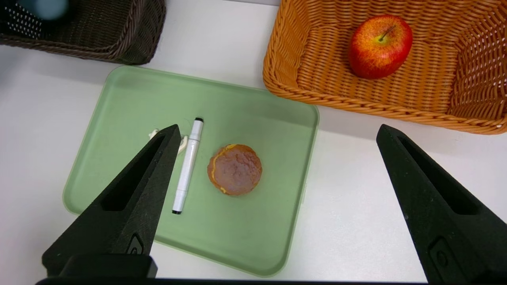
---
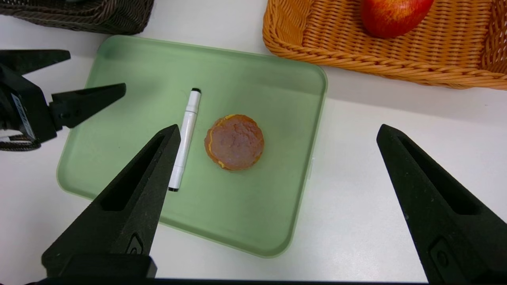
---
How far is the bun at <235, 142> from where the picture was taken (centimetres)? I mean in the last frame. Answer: 31.1 centimetres
